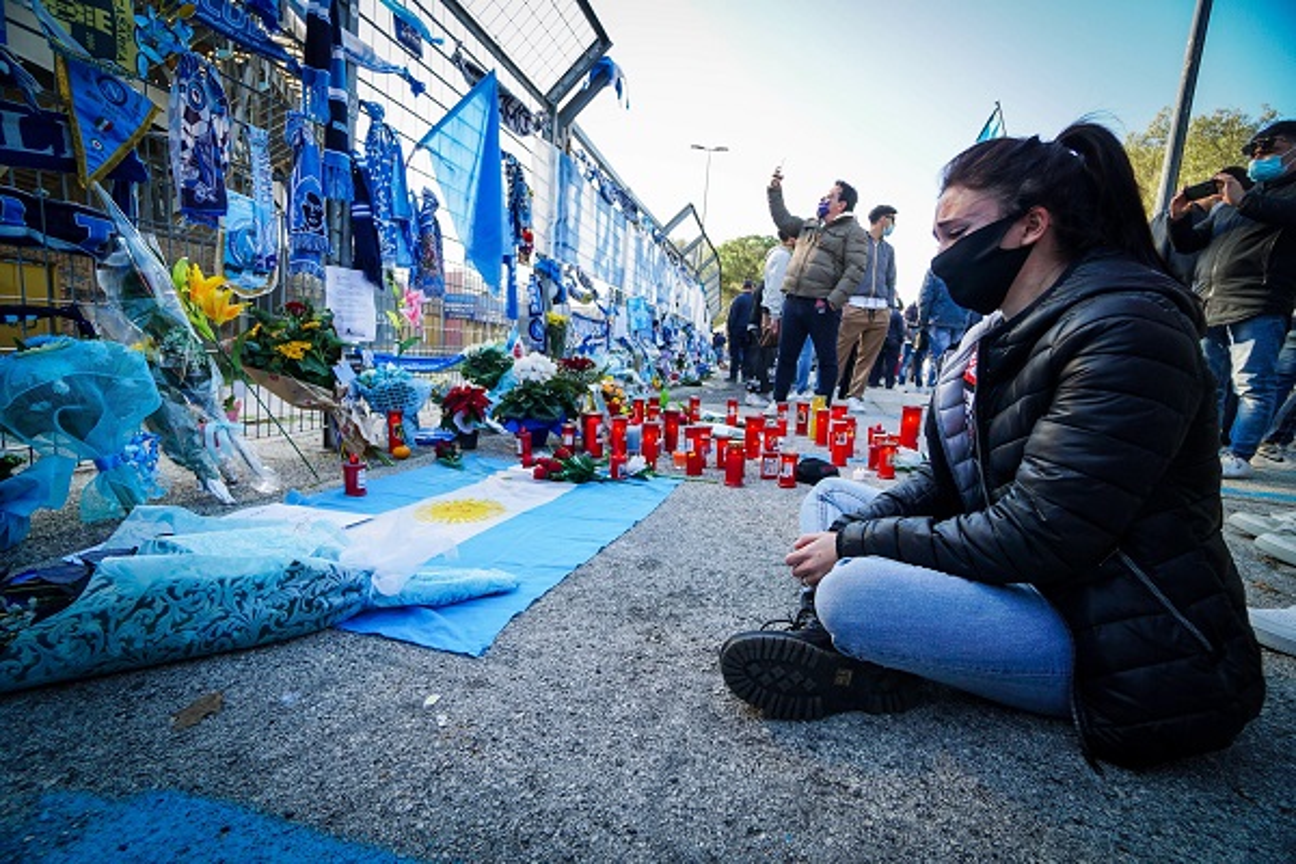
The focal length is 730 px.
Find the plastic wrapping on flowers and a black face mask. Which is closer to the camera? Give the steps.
Plastic wrapping on flowers: at (173, 363), depth ≈ 163.6 cm
Black face mask: at (981, 266), depth ≈ 97.7 cm
Depths: 97.7 < 163.6
Closer to the camera: black face mask
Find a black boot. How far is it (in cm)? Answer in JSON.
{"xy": [808, 672], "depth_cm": 93.8}
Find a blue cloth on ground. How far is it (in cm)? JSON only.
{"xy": [500, 549], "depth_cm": 152.8}
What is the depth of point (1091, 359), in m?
0.789
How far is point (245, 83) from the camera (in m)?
2.078
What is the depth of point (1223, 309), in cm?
232.9
